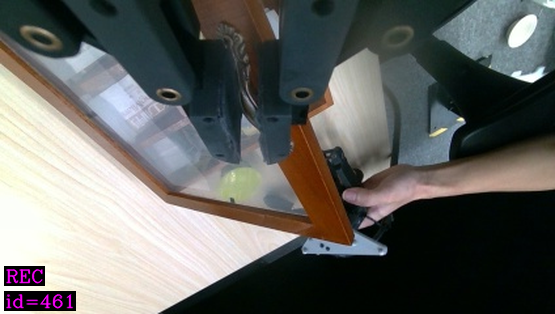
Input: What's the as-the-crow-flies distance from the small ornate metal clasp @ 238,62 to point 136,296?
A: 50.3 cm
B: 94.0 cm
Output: A
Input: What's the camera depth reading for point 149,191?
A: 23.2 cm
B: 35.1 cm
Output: B
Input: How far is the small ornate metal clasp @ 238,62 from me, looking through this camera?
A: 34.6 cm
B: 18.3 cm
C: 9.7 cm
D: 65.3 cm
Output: C
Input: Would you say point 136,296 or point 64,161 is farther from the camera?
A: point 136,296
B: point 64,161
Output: A
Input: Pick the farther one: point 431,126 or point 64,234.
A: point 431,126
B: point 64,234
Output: A
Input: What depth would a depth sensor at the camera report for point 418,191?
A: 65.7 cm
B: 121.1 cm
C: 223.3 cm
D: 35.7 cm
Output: D
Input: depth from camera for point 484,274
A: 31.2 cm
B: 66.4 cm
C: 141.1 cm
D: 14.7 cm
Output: B
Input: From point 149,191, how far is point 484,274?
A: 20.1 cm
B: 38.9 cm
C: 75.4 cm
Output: C
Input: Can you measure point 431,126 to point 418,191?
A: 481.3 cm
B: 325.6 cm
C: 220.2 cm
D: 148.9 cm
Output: D
